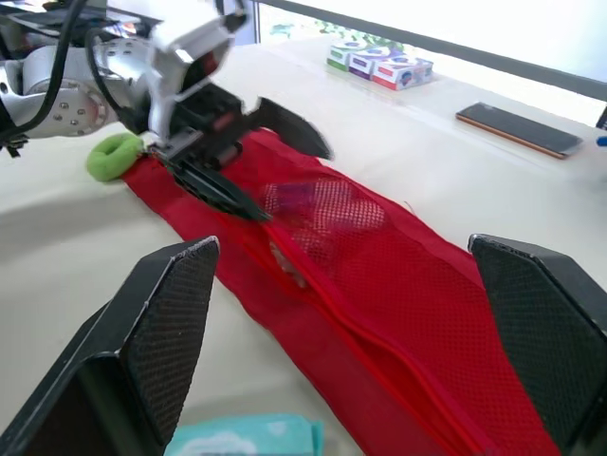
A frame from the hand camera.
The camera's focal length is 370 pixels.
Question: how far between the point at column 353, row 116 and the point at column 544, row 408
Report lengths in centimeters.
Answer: A straight line from the point at column 353, row 116 to the point at column 544, row 408 would be 51.2 cm long.

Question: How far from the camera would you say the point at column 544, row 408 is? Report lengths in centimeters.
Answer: From where the picture was taken, the point at column 544, row 408 is about 7.1 cm away.

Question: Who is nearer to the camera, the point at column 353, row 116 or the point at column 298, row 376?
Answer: Of the two, the point at column 353, row 116 and the point at column 298, row 376, the one nearest the camera is the point at column 298, row 376.

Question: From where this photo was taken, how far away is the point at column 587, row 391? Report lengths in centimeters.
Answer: The distance from the camera to the point at column 587, row 391 comes out to 6.0 cm.

